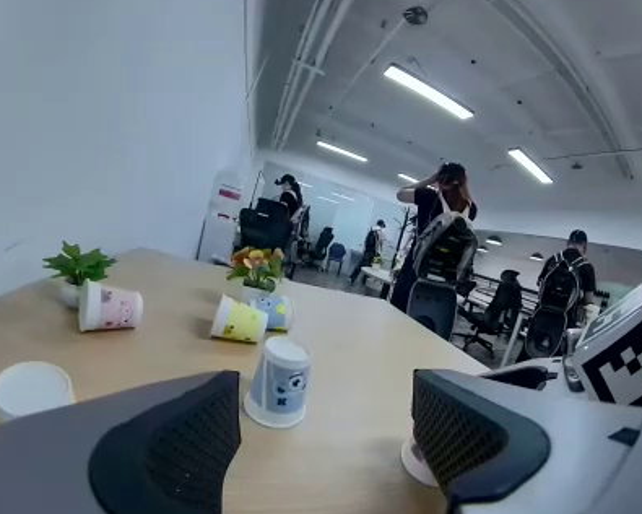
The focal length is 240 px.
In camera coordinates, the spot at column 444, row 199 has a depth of 1446 millimetres.
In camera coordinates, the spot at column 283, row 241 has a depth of 2125 millimetres.
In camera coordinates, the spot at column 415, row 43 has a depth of 2463 millimetres.
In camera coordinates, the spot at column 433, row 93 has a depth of 2319 millimetres.
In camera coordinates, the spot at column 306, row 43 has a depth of 1993 millimetres.
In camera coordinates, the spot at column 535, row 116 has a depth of 2746 millimetres.
